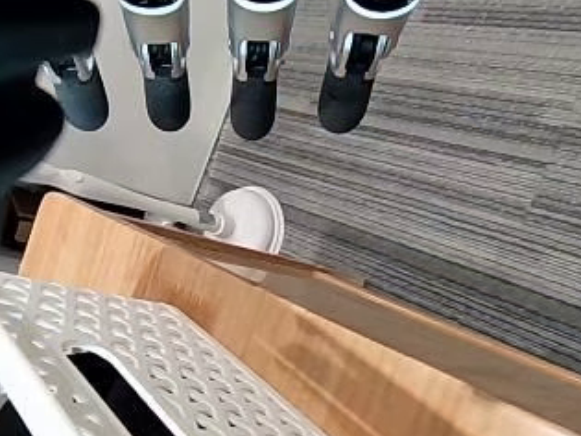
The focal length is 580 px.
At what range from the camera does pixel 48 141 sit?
64 millimetres

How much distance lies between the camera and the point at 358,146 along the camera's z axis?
0.743 metres

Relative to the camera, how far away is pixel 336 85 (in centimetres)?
17.6

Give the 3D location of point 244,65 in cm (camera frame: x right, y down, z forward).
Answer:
(-1.4, -4.6, 17.8)

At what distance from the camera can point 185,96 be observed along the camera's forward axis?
0.186m

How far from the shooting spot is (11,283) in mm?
216

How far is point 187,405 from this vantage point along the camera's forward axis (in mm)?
182

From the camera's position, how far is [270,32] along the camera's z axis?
161 mm

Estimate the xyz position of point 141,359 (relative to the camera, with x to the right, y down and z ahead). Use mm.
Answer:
(-54, 51, 200)

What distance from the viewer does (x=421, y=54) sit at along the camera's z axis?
28.74 inches

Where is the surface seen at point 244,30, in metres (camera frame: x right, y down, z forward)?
(-0.013, -0.051, 0.161)

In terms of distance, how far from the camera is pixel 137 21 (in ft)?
0.488
